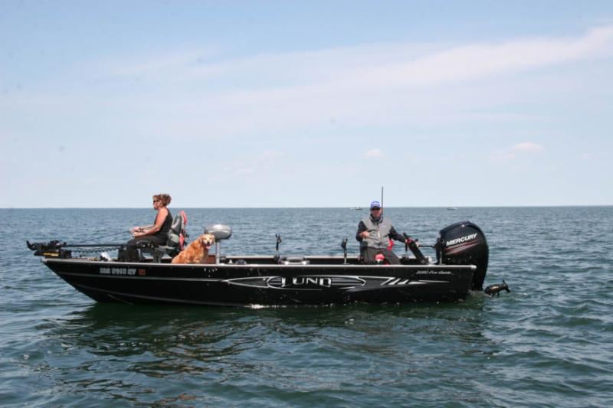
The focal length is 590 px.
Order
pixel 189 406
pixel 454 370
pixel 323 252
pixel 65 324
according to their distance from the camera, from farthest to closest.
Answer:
pixel 323 252 → pixel 65 324 → pixel 454 370 → pixel 189 406

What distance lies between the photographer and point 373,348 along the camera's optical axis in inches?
355

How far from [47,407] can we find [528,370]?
6095 mm

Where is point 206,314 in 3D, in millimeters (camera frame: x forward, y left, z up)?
(11289, 1909, -2122)

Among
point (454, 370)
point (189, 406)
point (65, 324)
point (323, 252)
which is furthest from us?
point (323, 252)

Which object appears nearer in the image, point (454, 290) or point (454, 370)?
point (454, 370)

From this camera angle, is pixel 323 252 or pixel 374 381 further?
pixel 323 252

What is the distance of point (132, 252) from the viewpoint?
11.7 metres

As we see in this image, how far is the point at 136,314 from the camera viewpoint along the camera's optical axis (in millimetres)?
11398

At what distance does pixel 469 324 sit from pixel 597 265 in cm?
1095

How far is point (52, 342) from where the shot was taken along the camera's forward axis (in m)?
9.59

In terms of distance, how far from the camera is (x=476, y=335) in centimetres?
978

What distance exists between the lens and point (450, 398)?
22.9ft

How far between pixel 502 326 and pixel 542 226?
48.2m

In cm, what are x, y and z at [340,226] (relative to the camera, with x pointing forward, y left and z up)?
(6494, -375, -244)

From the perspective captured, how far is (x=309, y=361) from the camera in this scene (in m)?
8.40

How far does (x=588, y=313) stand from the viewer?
1130 cm

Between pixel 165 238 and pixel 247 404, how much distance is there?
5852 millimetres

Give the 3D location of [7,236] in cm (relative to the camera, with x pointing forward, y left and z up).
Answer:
(4122, 2086, -230)

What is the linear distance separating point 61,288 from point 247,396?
9881mm

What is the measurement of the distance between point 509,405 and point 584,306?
5992 mm

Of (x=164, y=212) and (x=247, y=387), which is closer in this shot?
(x=247, y=387)

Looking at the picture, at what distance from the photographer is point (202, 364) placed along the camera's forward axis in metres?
8.29
